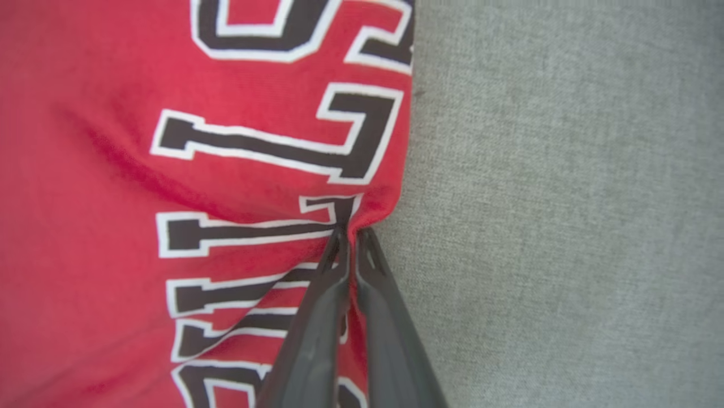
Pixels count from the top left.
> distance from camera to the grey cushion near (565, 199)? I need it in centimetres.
9.4 centimetres.
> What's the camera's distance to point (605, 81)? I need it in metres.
0.092 metres.
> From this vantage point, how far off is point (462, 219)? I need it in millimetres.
94 millimetres.
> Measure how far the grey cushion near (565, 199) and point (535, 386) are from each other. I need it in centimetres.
7.1 centimetres.
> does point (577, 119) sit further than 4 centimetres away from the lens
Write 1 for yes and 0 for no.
1
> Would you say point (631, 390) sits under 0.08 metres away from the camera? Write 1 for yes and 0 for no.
0
